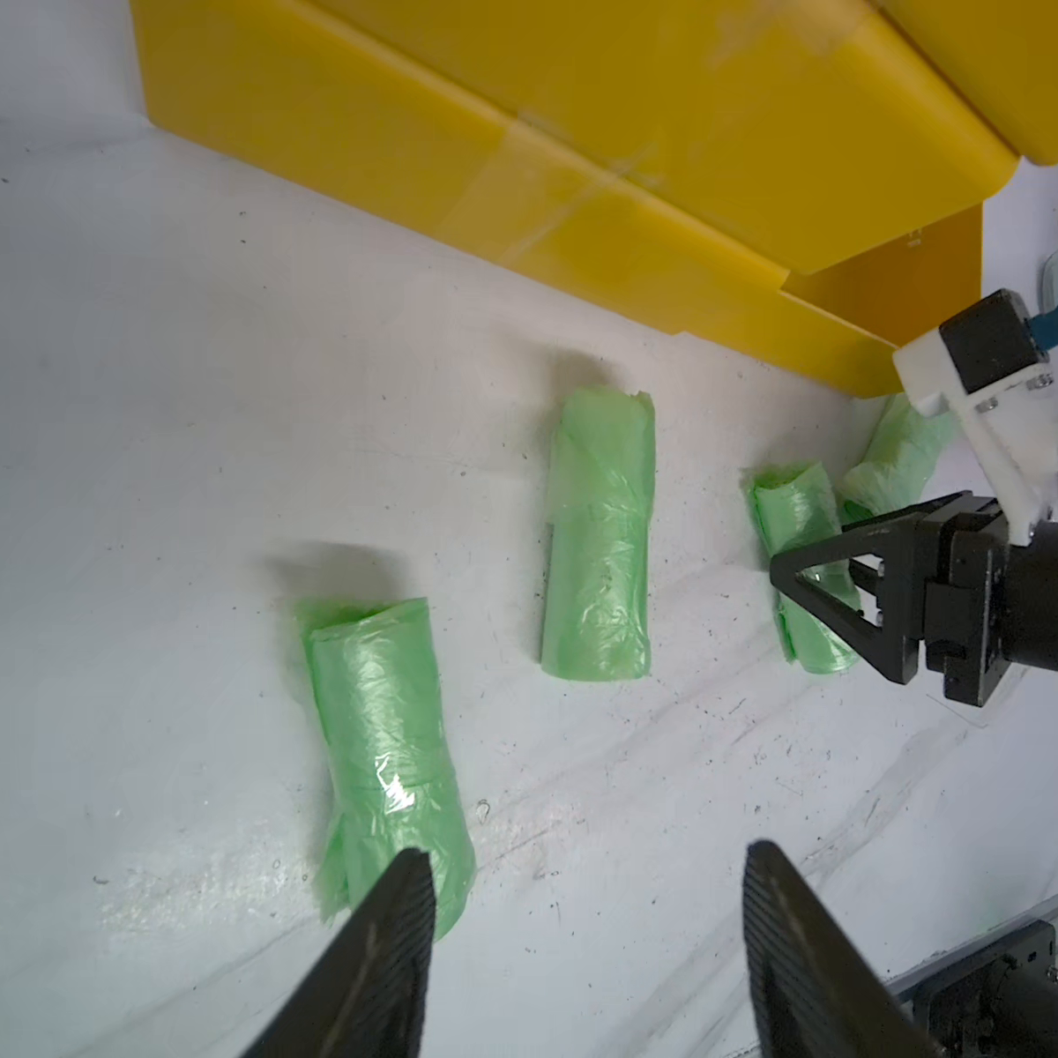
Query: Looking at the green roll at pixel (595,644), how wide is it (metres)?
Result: 0.038 m
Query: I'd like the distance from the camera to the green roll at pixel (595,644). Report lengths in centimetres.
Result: 22.3 cm
